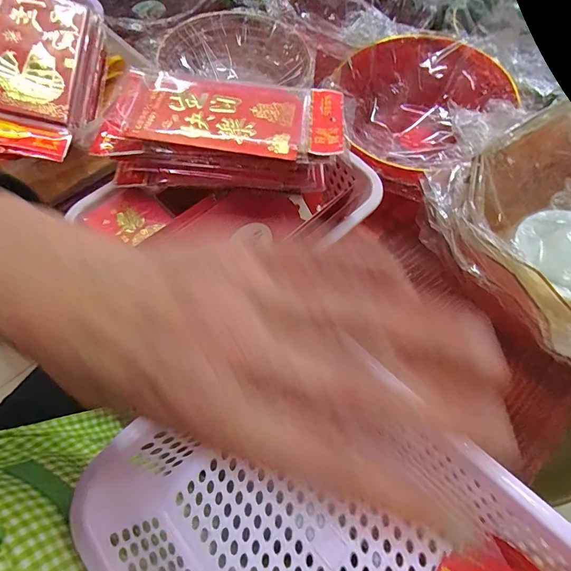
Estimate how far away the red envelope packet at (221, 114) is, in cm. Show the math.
Endpoints: (109, 105), (343, 128)
Physical size ≈ 23.3 cm
Size in pixels = sqrt((343 - 109)^2 + (128 - 105)^2) = 235 px
Focal length ≈ 370 px
Depth = focal length * physical size / size in pixels = 370 * 23.3 / 235 = 36.7 cm
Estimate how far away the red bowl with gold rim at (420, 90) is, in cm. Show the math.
Endpoints: (352, 149), (478, 48)
Physical size ≈ 21.9 cm
Size in pixels = sqrt((478 - 352)^2 + (149 - 48)^2) = 161 px
Depth = focal length * physical size / size in pixels = 370 * 21.9 / 161 = 50.3 cm
